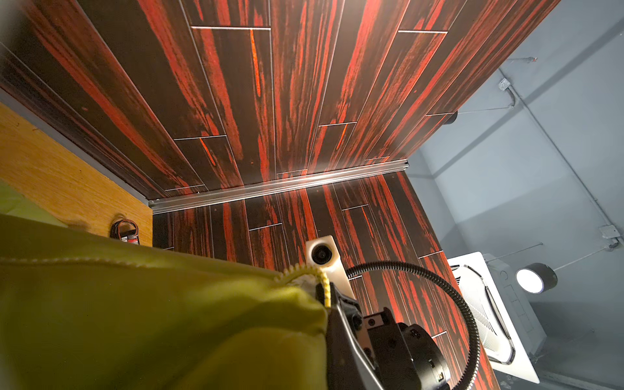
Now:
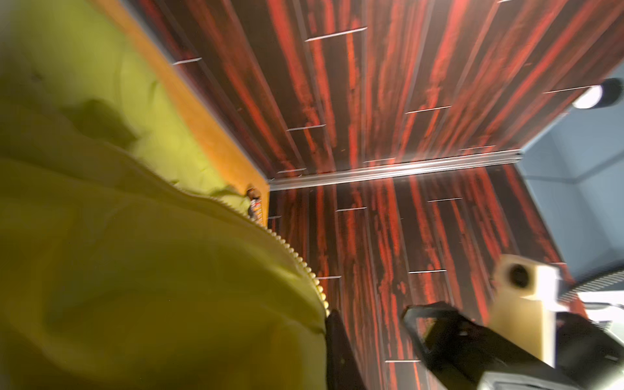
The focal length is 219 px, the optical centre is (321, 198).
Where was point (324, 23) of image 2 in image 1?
[217, 11]
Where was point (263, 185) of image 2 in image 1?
[142, 210]
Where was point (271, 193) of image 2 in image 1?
[157, 218]
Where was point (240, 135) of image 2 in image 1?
[93, 145]
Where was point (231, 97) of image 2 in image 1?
[64, 89]
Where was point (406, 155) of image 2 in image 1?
[318, 166]
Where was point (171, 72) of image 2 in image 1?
out of view
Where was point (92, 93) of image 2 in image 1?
out of view
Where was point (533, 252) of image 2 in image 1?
[422, 245]
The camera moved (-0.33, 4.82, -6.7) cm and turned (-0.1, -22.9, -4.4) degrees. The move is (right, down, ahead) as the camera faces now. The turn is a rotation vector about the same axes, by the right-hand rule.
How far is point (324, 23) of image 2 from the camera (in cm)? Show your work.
In image 1: (217, 11)
Lens distortion: small, but non-square pixels can throw off triangulation
Depth ≈ 38.9 cm
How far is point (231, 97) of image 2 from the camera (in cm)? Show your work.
In image 1: (64, 89)
Lens distortion: small, but non-square pixels can throw off triangulation
Depth ≈ 52.9 cm
